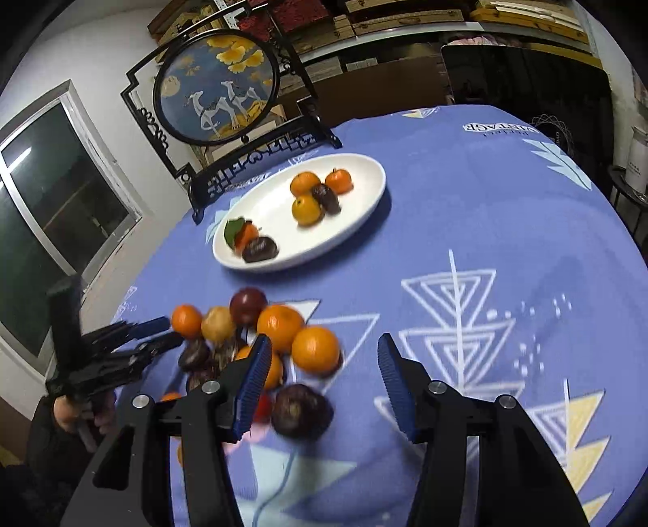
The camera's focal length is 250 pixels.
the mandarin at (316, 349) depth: 0.171 m
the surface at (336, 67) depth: 0.926 m
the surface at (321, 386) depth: 0.178 m
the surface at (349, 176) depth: 0.328 m
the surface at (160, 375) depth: 0.246 m
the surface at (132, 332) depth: 0.229 m
